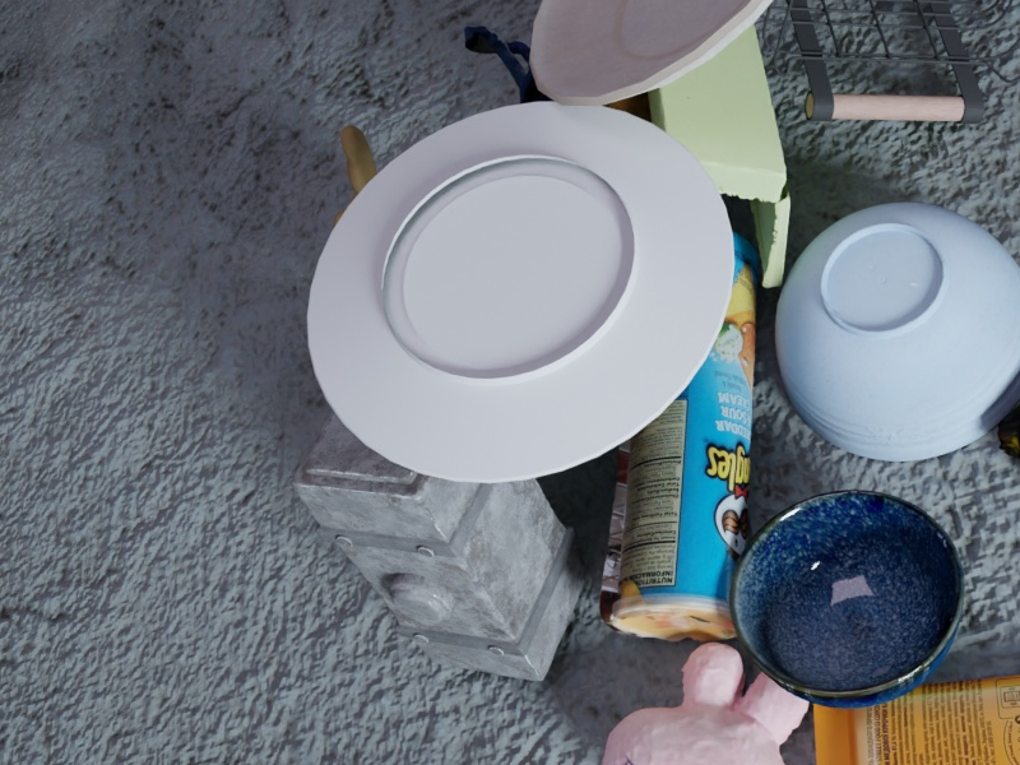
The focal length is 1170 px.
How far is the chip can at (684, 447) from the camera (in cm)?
65.3
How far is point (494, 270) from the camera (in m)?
0.541
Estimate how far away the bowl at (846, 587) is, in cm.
58.4
